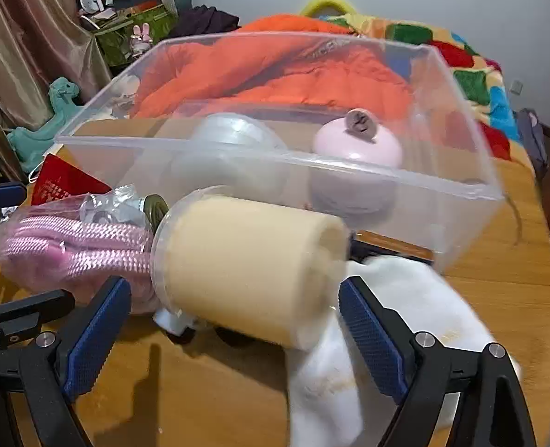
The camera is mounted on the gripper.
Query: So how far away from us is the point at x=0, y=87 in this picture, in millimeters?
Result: 900
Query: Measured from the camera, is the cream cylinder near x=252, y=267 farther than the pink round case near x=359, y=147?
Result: Nope
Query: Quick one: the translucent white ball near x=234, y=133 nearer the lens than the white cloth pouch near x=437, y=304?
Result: Nope
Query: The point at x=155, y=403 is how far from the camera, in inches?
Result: 4.9
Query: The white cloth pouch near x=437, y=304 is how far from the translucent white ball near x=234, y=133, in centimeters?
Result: 12.6
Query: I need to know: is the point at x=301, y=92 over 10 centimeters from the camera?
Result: Yep
